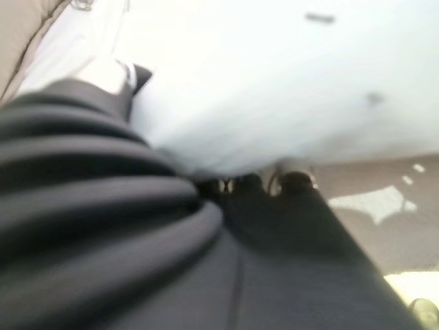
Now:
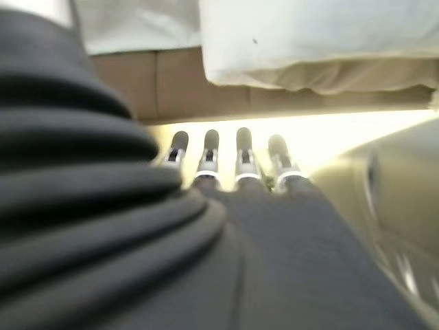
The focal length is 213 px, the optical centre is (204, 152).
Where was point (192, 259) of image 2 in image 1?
moved
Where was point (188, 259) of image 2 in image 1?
moved
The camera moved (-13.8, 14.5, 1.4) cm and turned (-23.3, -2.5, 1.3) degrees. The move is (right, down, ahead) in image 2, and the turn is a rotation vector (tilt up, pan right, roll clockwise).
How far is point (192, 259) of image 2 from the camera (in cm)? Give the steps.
Same point in image 1: it moved, so can't triangulate
Depth by eye ~ 5.5 cm
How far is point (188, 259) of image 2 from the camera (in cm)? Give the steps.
Same point in image 1: it moved, so can't triangulate
Depth by eye ~ 5.4 cm
